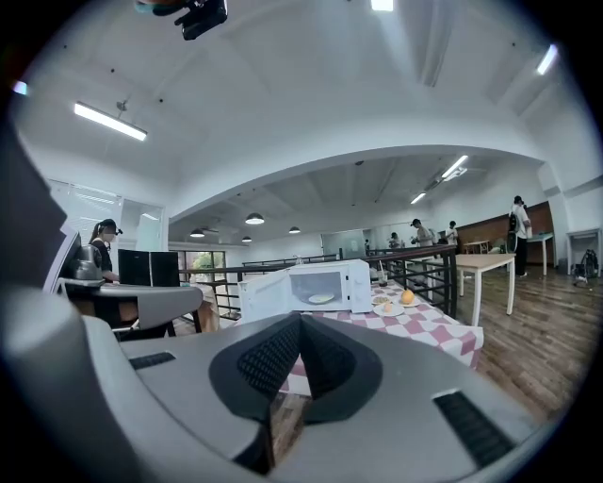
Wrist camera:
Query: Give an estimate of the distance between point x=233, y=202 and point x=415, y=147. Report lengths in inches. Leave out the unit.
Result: 164.7
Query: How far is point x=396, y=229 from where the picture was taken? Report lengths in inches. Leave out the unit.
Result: 159.8
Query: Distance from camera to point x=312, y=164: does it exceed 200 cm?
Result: no
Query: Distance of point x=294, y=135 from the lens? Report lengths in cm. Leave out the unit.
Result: 163.9
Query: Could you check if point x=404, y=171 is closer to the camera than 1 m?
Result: no
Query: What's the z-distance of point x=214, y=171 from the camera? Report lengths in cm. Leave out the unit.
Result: 205.1
